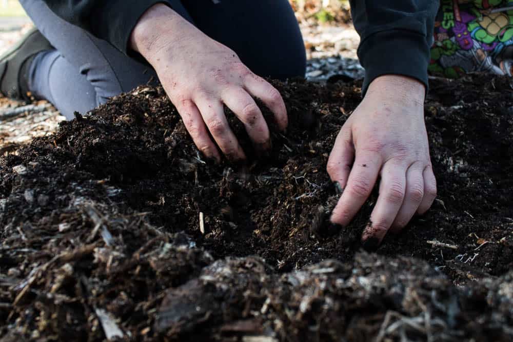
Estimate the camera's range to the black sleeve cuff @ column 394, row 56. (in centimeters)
About 72cm.

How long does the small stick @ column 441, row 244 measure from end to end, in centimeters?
About 3cm.

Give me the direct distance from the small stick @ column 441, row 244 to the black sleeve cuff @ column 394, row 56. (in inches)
About 9in.

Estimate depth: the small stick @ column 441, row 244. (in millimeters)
About 620mm.

